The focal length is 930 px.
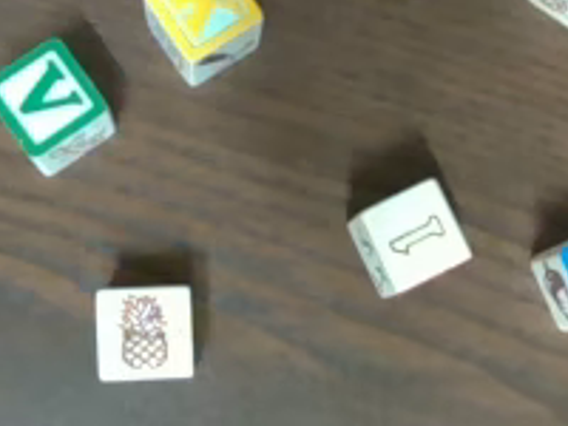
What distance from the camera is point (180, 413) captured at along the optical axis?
12.77 inches

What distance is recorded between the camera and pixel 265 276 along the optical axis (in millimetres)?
334

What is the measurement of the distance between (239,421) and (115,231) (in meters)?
0.081

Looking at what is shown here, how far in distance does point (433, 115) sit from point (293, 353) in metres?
0.103

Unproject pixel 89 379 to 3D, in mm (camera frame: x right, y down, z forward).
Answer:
(-68, 59, 323)

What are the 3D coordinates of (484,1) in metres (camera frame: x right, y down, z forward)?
(0.076, -0.080, 0.358)

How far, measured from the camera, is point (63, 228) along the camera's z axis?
0.331m

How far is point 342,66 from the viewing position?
34.9 centimetres

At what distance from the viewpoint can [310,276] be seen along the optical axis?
13.22 inches

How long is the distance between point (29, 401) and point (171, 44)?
13.3 centimetres

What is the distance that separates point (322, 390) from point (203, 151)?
0.316 ft

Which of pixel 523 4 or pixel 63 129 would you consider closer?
pixel 63 129

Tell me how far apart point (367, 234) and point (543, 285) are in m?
0.075

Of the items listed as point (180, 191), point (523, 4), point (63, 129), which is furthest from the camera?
point (523, 4)

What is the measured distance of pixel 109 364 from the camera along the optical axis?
0.968ft

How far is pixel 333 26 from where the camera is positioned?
0.351 metres

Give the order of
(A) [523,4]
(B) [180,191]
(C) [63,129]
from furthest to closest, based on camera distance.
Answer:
(A) [523,4], (B) [180,191], (C) [63,129]

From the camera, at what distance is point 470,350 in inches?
13.27

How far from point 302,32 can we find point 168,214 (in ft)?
0.275

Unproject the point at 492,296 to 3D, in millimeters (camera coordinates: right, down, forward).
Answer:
(78, 31, 341)

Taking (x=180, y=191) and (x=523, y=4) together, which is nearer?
(x=180, y=191)

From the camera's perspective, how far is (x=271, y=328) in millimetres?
332
